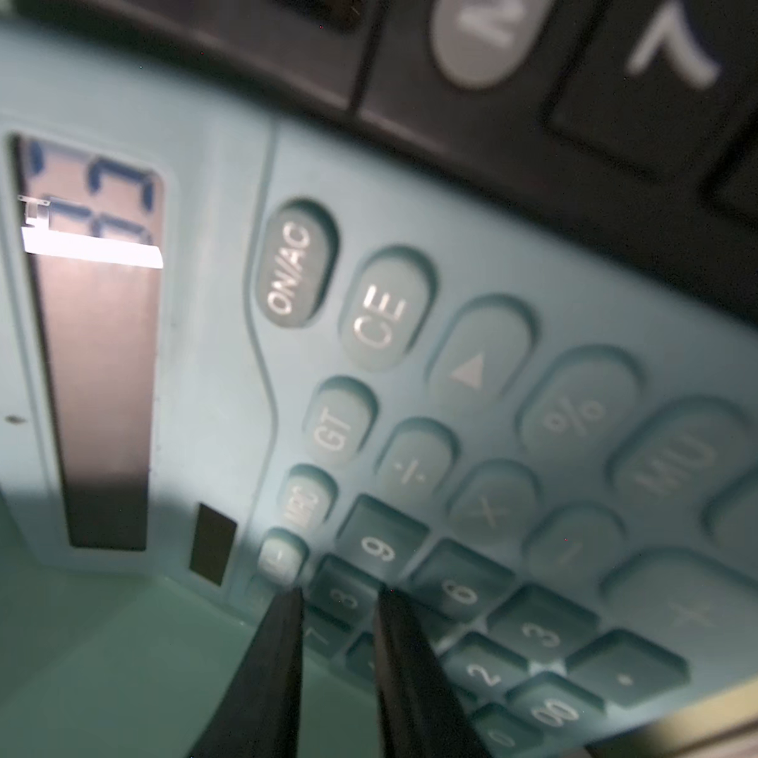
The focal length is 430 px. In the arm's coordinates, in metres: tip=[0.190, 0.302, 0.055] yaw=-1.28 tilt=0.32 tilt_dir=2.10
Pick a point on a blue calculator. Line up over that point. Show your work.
Blue calculator: pixel (410, 406)
Where the gripper would land: (348, 604)
Gap right in the image ≈ 0.010 m
Gap up in the image ≈ 0.053 m
Image right, in the arm's axes = (cos(yaw), sin(yaw)) = (cos(-1.28), sin(-1.28)) = (0.287, -0.958)
Image up, in the arm's axes = (-sin(yaw), cos(yaw)) = (0.958, 0.287)
Move = gap right · image right + gap up · image up = 0.010 · (0.287, -0.958) + 0.053 · (0.958, 0.287) = (0.054, 0.006) m
Target = tip + move = (0.190, 0.302) + (0.054, 0.006) = (0.244, 0.308) m
Distance to move = √(0.054² + 0.006²) = 0.054 m
Lined up before moving (within 0.02 m)? 0.054 ≥ 0.02, so no
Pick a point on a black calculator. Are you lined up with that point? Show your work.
Black calculator: pixel (737, 117)
Where the gripper would land: (348, 604)
Gap right in the image ≈ 0.041 m
Gap up in the image ≈ 0.091 m
Image right, in the arm's axes = (cos(yaw), sin(yaw)) = (cos(-1.28), sin(-1.28)) = (0.287, -0.958)
Image up, in the arm's axes = (-sin(yaw), cos(yaw)) = (0.958, 0.287)
Move = gap right · image right + gap up · image up = 0.041 · (0.287, -0.958) + 0.091 · (0.958, 0.287) = (0.099, -0.013) m
Target = tip + move = (0.190, 0.302) + (0.099, -0.013) = (0.289, 0.289) m
Distance to move = √(0.099² + (-0.013)²) = 0.100 m
Lined up (within 0.02 m)? 0.100 ≥ 0.02, so no
